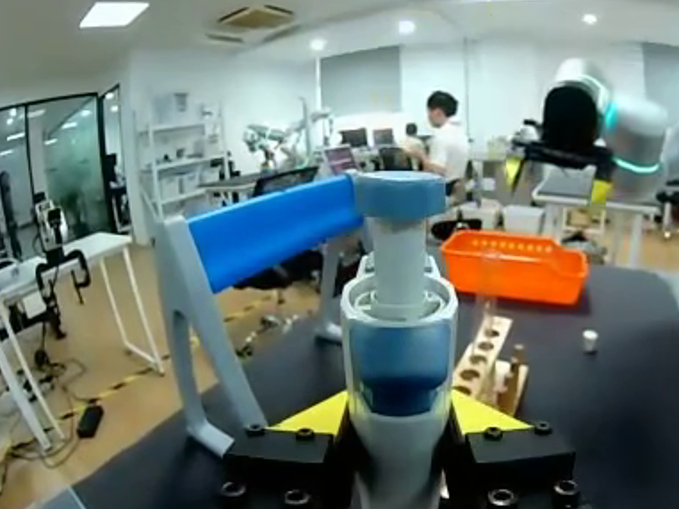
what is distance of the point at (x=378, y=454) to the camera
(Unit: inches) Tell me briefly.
About 4.1 in from the camera.
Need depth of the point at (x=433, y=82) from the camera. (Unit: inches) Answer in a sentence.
Its depth is about 210.1 in.
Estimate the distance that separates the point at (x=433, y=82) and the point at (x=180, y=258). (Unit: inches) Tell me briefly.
About 233.4 in.
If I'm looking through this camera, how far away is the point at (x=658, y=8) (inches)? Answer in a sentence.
It's roughly 82.7 in from the lens.
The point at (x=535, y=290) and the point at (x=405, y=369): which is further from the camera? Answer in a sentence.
The point at (x=535, y=290) is the more distant one.
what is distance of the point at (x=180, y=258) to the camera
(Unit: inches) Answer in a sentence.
It's 11.2 in away.
